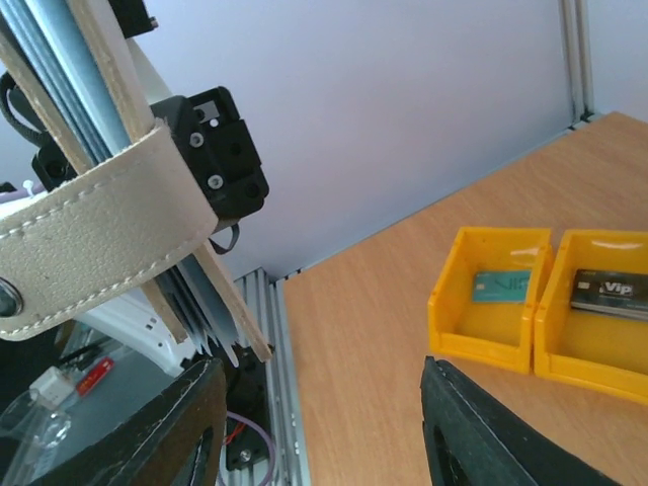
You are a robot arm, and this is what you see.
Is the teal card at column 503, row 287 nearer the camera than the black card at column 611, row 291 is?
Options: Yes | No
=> No
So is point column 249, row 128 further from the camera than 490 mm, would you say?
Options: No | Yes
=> Yes
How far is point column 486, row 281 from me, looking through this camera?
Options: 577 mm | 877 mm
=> 577 mm
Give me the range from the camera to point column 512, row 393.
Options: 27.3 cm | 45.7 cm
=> 45.7 cm
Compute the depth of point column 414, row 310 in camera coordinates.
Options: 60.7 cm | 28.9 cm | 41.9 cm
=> 60.7 cm
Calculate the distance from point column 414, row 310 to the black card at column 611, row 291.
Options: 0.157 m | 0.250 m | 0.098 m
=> 0.250 m
